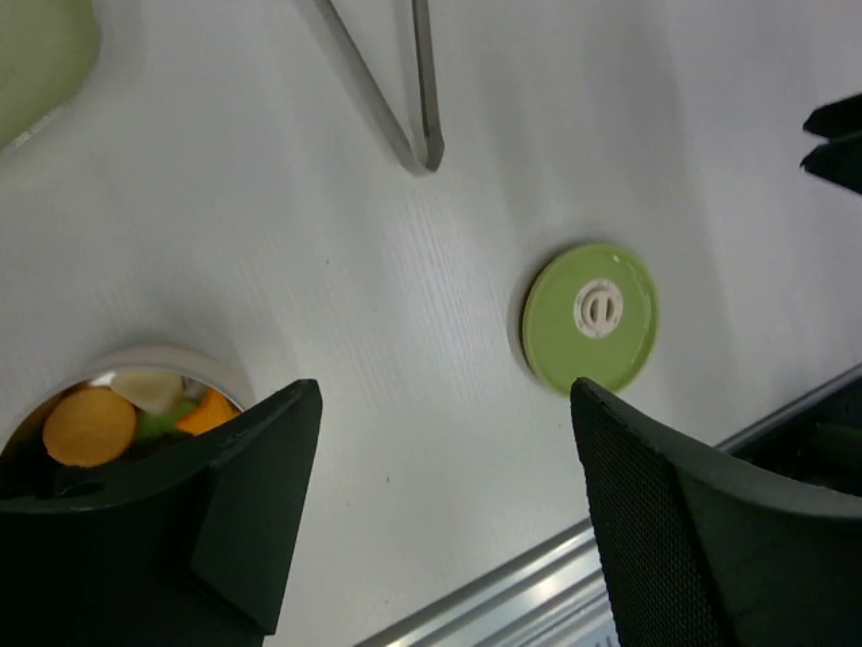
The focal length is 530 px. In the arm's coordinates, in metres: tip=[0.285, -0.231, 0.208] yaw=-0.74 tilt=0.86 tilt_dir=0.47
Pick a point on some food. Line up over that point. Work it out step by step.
Food: pixel (89, 423)
Where the gripper would land: (330, 332)
Gap right in the picture ≈ -0.125 m
Gap up in the picture ≈ -0.037 m
Picture right, in the arm's axes = (cos(yaw), sin(yaw)) = (cos(-0.74), sin(-0.74)) = (0.738, -0.674)
Picture up, in the arm's axes = (-sin(yaw), cos(yaw)) = (0.674, 0.738)
Move = gap right × picture right + gap up × picture up = -0.125 × (0.738, -0.674) + (-0.037) × (0.674, 0.738) = (-0.117, 0.057) m
New position = tip + move = (0.285, -0.231) + (-0.117, 0.057) = (0.168, -0.174) m
Length of the move = √((-0.117)² + 0.057²) = 0.130 m
Lined up to begin with (within 0.02 m)? 0.130 ≥ 0.02, so no
